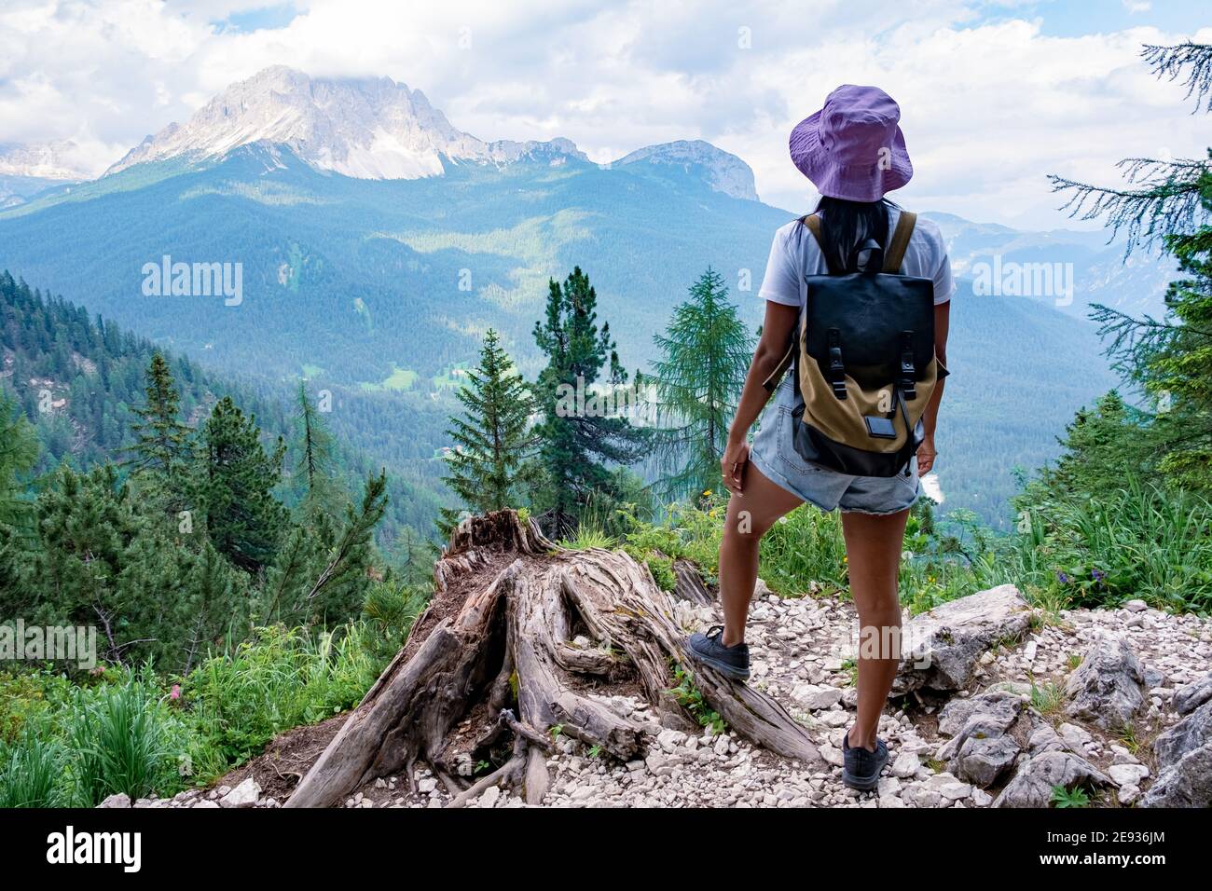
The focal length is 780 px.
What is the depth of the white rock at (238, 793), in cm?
367.6
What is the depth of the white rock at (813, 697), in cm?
393.0
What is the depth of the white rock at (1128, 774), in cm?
297.1
